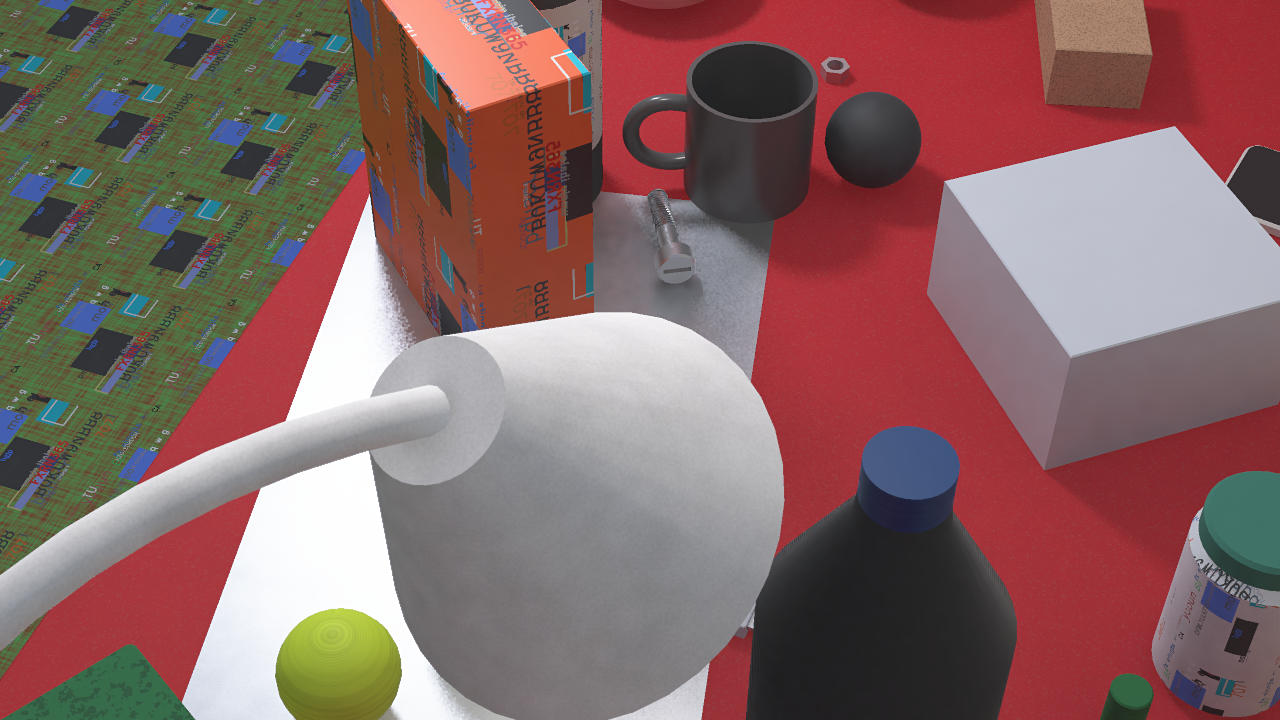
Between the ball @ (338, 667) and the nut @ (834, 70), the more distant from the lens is the nut.
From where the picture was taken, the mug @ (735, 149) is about 43.3 inches away.
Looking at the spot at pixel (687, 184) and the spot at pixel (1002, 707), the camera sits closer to the spot at pixel (1002, 707).
